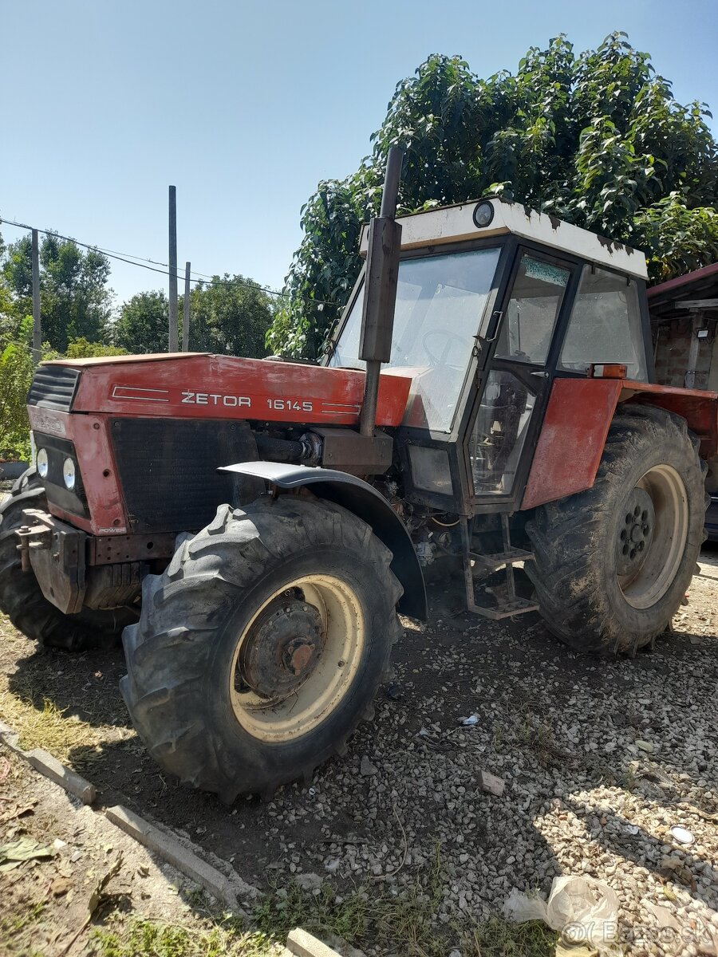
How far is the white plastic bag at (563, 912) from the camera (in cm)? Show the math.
Edge pixels: (504, 901), (618, 922)
Actual span ~ 35.4 cm
Span in the image = sqrt((618 - 504)**2 + (922 - 901)**2) = 116 px
Focal length ~ 660 px
Depth = focal length * actual span / span in the image = 660 * 35.4 / 116 = 201.4 cm
